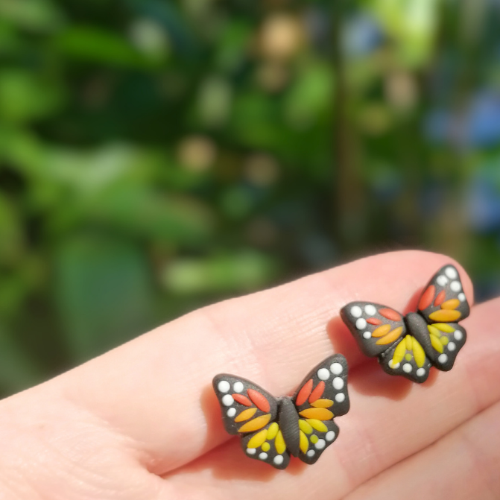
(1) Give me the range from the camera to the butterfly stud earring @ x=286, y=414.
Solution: around 8.4 inches
